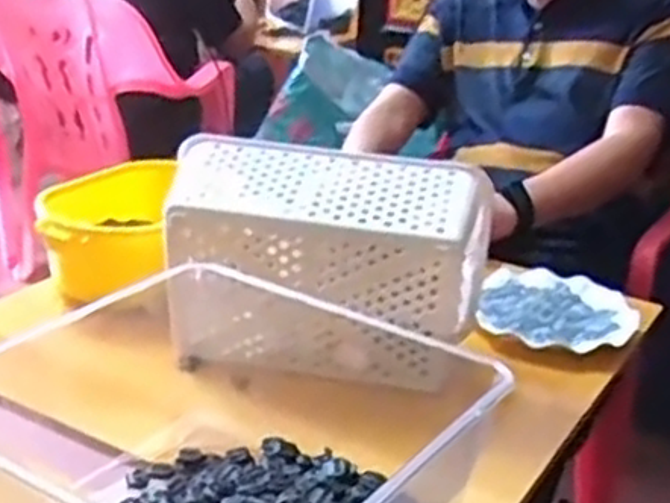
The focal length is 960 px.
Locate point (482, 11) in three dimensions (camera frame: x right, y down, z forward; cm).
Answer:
(24.1, -39.1, 161.1)

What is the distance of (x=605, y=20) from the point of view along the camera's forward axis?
1692 mm

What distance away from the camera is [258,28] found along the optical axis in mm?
2522

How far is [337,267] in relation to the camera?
0.86m

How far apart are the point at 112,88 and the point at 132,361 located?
1.19 metres

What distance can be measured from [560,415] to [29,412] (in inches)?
18.84

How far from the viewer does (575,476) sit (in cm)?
152.3

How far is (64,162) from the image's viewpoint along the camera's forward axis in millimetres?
2120

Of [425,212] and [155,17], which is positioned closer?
[425,212]

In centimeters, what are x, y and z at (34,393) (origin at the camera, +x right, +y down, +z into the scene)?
(-27.7, 13.1, 87.0)

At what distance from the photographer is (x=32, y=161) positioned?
2207mm

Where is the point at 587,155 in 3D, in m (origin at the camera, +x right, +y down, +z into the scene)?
(0.357, -0.135, 1.384)

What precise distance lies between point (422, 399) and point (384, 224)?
0.588 feet

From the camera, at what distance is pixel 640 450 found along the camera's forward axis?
1.61 metres

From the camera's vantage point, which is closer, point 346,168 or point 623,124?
point 346,168

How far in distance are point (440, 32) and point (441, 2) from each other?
0.159ft

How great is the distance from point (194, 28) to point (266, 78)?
282mm

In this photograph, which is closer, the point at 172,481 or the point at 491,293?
the point at 172,481

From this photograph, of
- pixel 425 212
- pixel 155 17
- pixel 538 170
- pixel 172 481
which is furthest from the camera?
pixel 155 17

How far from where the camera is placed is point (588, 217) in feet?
4.71

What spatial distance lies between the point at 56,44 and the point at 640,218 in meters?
1.19

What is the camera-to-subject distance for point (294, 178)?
88.7 cm

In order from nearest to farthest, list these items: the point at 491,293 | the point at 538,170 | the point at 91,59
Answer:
the point at 491,293 → the point at 538,170 → the point at 91,59
